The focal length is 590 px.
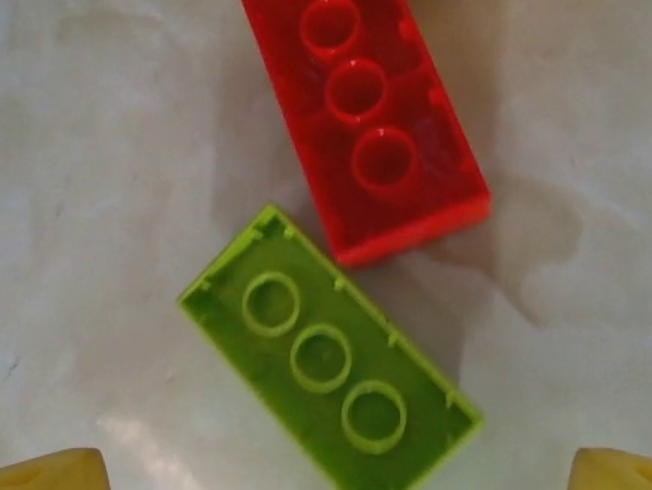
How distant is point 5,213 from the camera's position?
6.49 inches

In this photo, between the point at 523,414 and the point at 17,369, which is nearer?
the point at 523,414

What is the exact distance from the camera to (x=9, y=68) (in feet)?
0.565

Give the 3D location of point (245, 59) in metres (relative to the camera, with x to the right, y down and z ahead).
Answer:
(-0.021, -0.048, 0.152)

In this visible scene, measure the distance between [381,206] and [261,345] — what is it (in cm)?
4.0

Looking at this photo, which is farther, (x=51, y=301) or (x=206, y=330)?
(x=51, y=301)

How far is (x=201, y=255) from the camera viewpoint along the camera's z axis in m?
0.147

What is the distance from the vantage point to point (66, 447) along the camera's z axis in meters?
0.149

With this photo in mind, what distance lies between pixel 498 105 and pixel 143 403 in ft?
0.363

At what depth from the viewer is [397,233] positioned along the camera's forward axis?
112mm

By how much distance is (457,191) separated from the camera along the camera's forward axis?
111 mm

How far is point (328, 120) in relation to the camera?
0.122 meters

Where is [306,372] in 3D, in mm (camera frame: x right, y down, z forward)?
(-4, 27, 124)

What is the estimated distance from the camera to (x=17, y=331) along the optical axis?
0.518ft

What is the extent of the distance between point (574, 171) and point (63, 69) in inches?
5.43

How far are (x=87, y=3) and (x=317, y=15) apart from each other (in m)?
0.081

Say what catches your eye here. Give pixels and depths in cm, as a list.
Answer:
- red brick (366,117): 11.8 cm
- lime green brick (328,363): 12.3 cm
